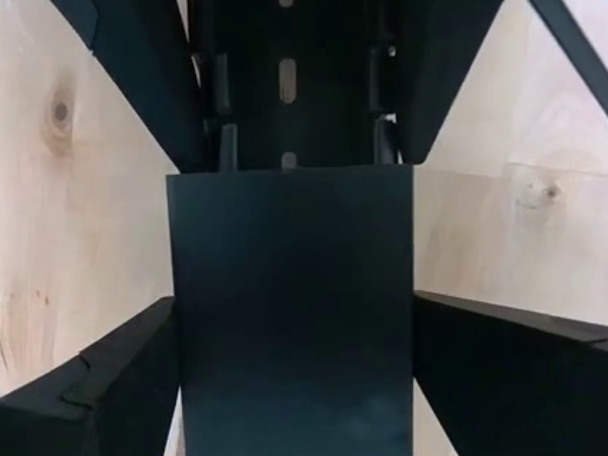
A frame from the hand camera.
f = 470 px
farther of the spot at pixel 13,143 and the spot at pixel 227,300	spot at pixel 13,143
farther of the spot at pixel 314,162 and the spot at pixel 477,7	spot at pixel 314,162
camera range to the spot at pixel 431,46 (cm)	8.3
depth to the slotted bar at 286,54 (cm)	10.1
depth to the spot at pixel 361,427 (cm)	10.0
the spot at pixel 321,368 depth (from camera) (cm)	9.7
